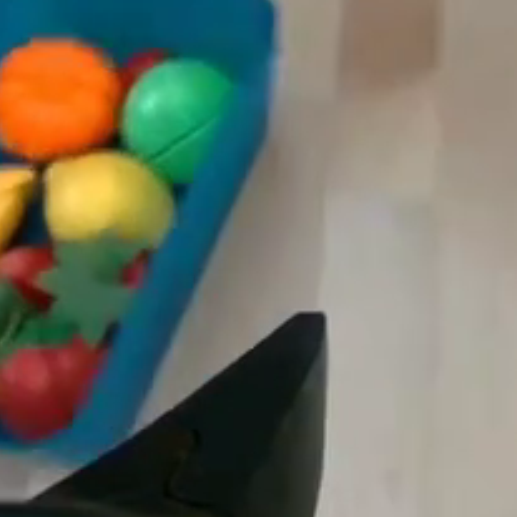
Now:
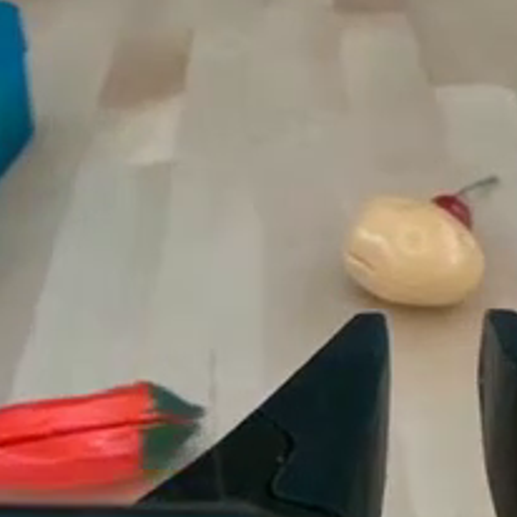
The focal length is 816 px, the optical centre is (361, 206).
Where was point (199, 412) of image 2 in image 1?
out of view
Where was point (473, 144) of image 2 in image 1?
out of view
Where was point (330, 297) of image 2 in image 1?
out of view
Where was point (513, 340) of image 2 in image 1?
on the gripper
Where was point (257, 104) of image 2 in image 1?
out of view
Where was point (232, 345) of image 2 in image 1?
out of view
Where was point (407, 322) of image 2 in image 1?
out of view
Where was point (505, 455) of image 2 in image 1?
on the gripper
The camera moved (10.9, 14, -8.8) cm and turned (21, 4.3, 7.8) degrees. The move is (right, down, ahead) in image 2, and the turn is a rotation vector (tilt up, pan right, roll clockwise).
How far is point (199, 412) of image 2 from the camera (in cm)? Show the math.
Same point in image 1: out of view, so can't triangulate
Depth by eye ≈ 26.7 cm
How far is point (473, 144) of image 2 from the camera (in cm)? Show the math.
Same point in image 1: out of view, so can't triangulate
Depth by eye ≈ 41.8 cm
